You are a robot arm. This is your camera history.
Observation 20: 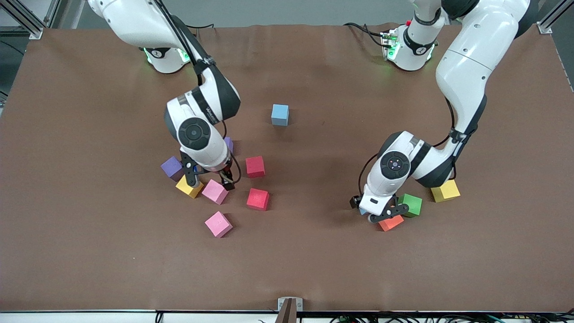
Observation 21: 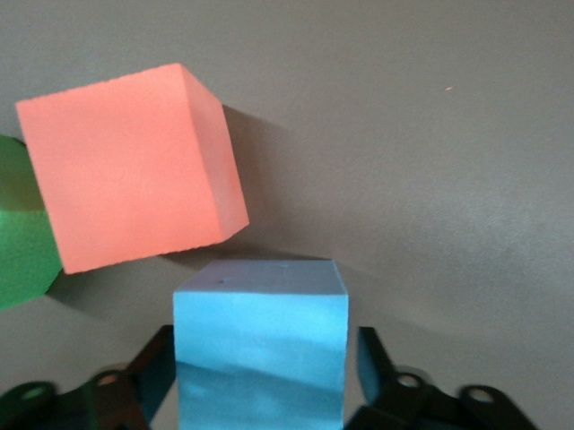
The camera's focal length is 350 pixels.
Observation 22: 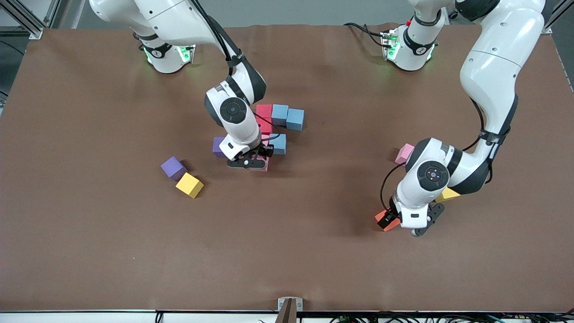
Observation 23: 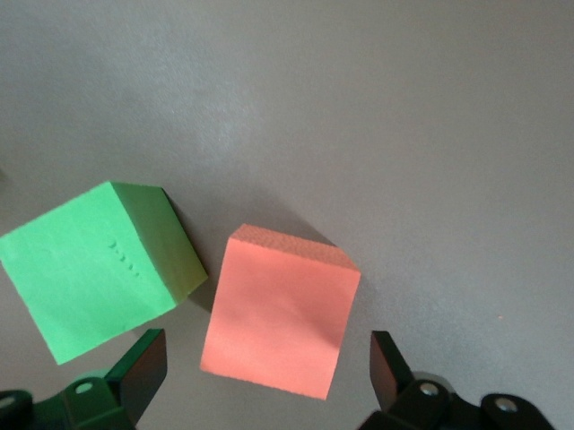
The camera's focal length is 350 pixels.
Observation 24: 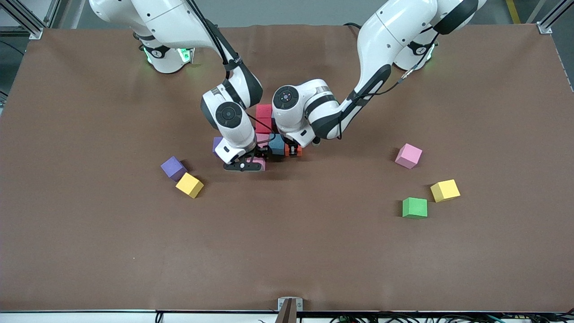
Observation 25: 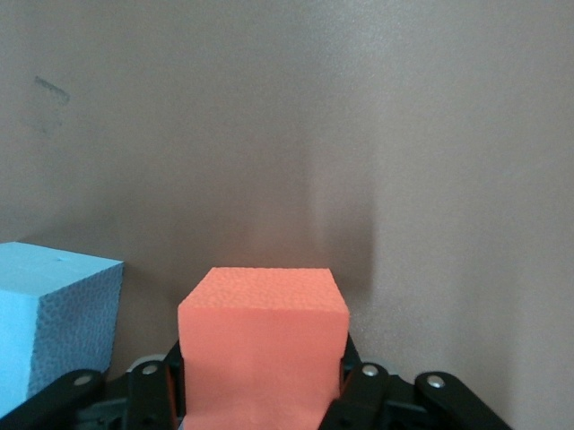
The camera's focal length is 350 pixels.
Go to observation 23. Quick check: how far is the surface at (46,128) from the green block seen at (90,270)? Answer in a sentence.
The surface at (46,128) and the green block seen at (90,270) are 10.8 cm apart.
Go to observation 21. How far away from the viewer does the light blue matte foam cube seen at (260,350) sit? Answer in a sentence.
The distance from the camera to the light blue matte foam cube seen at (260,350) is 11.8 cm.
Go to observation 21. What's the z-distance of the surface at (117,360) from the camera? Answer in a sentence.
Relative to the camera, the surface at (117,360) sits at a depth of 18.8 cm.
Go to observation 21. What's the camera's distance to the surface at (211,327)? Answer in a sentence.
The surface at (211,327) lies at roughly 11.9 cm from the camera.
